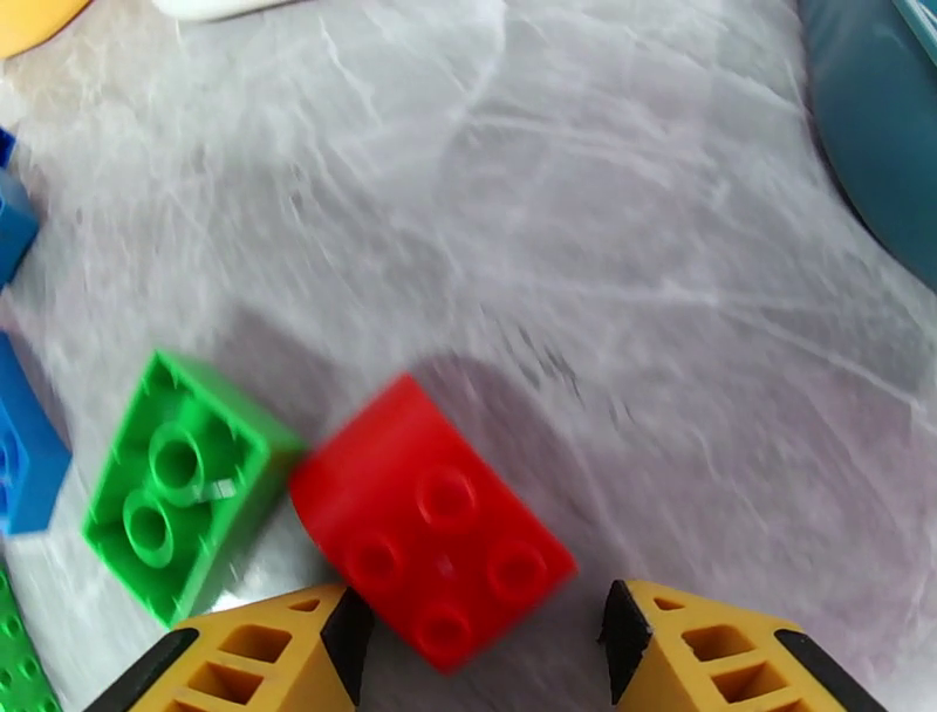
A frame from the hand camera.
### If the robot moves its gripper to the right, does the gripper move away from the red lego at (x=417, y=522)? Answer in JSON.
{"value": true}

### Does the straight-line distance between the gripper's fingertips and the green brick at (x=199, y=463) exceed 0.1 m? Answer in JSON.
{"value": false}

